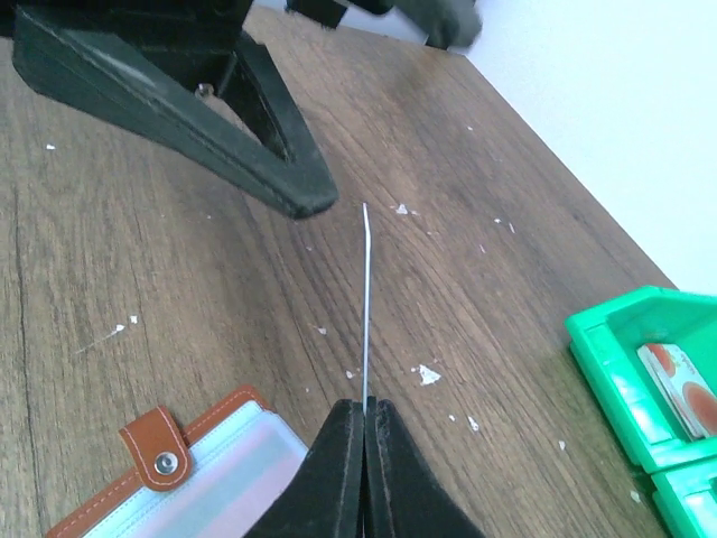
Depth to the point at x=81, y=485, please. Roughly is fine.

about 7 in

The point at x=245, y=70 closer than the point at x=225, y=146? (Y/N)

N

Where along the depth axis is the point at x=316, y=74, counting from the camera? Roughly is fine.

about 19 in

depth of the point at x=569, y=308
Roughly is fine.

about 16 in

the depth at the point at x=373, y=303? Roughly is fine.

about 12 in

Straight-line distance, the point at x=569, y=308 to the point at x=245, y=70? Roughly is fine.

about 15 in

